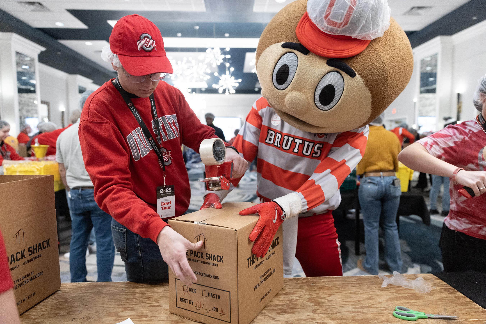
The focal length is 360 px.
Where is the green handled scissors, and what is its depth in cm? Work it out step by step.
Location: (416, 314)
Edge pixels: (393, 312), (458, 317)
Size in the image = sqrt((458 - 393)^2 + (317 - 312)^2) = 65 px
Actual size: about 19.7 cm
Depth = focal length * actual size / size in the image = 360 * 19.7 / 65 = 109.1 cm
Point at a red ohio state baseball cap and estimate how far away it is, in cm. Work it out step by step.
Location: (139, 46)
Edge pixels: (118, 20), (167, 73)
Size in the image = sqrt((167 - 118)^2 + (73 - 20)^2) = 72 px
Actual size: about 23.7 cm
Depth = focal length * actual size / size in the image = 360 * 23.7 / 72 = 118.5 cm
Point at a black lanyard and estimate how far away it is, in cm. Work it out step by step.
Location: (143, 123)
Edge pixels: (117, 77), (164, 184)
Size in the image = sqrt((164 - 117)^2 + (184 - 77)^2) = 117 px
Actual size: about 42.0 cm
Depth = focal length * actual size / size in the image = 360 * 42.0 / 117 = 129.2 cm
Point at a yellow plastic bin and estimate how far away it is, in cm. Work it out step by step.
Location: (34, 168)
Edge pixels: (3, 168), (59, 169)
Size in the image = sqrt((59 - 3)^2 + (169 - 168)^2) = 56 px
Actual size: about 45.2 cm
Depth = focal length * actual size / size in the image = 360 * 45.2 / 56 = 290.6 cm
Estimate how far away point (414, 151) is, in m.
1.407
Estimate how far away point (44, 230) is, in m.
1.221
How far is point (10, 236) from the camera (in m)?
1.102
